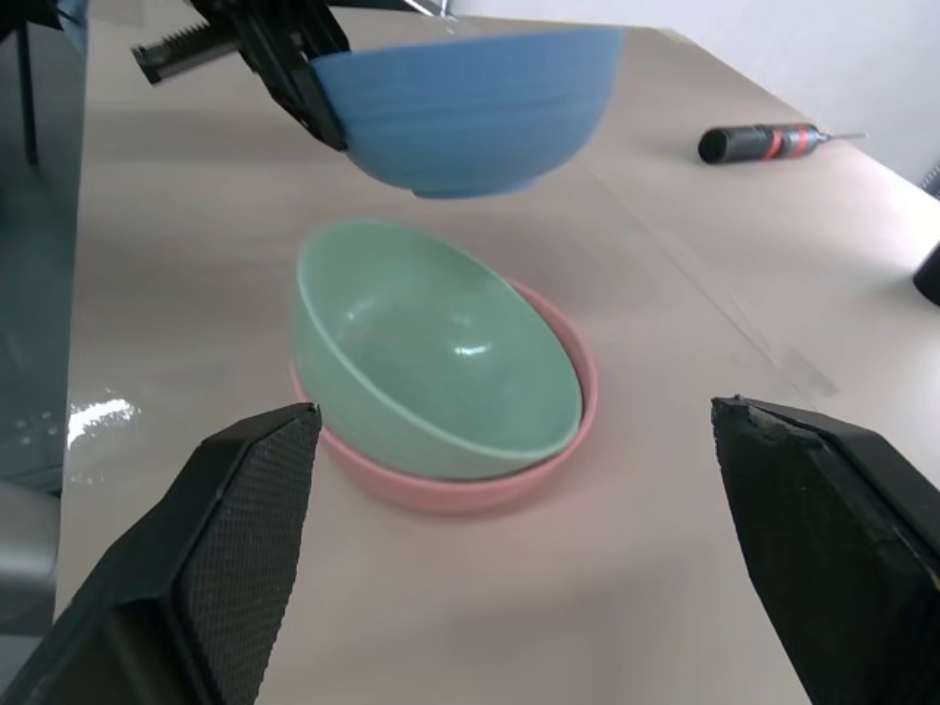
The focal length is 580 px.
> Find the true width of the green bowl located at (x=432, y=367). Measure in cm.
about 11.6 cm
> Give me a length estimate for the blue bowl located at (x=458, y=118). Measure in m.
about 0.100 m
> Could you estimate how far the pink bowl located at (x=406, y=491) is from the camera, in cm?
about 22.3 cm
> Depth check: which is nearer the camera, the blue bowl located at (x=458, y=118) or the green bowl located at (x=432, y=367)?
the blue bowl
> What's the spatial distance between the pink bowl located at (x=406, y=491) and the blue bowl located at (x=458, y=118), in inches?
about 5.4 in
